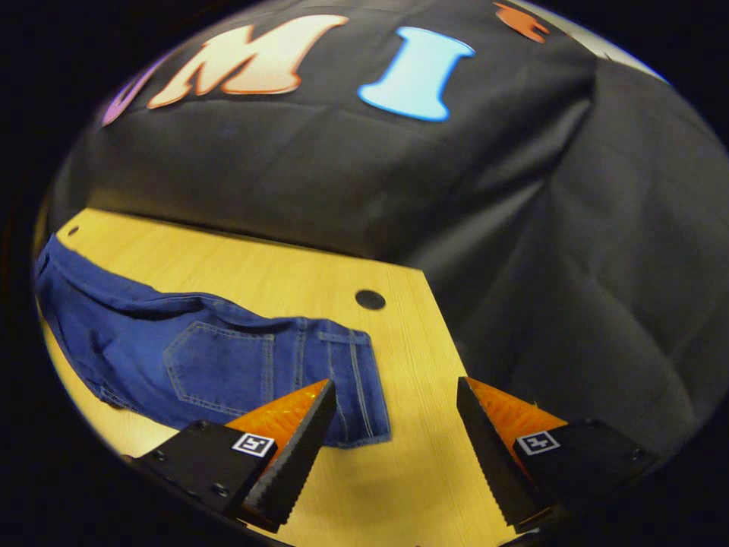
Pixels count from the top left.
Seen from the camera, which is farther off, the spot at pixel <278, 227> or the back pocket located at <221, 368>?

spot at pixel <278, 227>

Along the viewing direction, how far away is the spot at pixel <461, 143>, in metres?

0.383

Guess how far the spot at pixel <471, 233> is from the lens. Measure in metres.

0.541

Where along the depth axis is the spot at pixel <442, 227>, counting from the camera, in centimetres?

52.1

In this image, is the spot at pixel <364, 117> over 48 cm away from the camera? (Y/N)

N

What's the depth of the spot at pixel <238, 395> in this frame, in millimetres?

181

